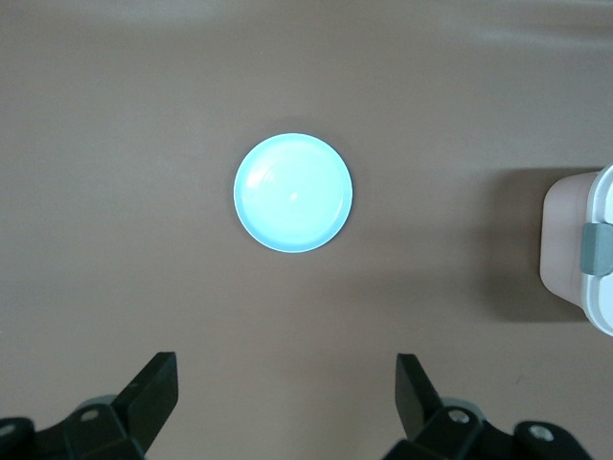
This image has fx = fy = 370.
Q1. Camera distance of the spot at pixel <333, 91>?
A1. 58.3 centimeters

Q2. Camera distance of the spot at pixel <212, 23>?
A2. 57.2 centimeters

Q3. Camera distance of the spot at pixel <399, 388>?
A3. 14.4 centimeters

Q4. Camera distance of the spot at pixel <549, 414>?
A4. 64.1 centimeters

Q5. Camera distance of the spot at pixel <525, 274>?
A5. 61.6 centimeters

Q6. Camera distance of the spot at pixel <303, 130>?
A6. 58.9 centimeters

